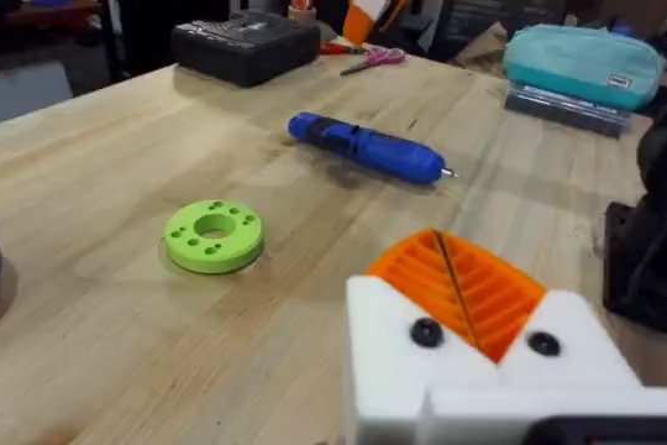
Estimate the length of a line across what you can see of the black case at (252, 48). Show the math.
Real size ≈ 26.5 cm
Edge pixels: (172, 48), (319, 48)
Apparent size = 319 - 172 = 147 px
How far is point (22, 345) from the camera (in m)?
0.32
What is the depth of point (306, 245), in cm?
43.5
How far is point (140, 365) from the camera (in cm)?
31.3
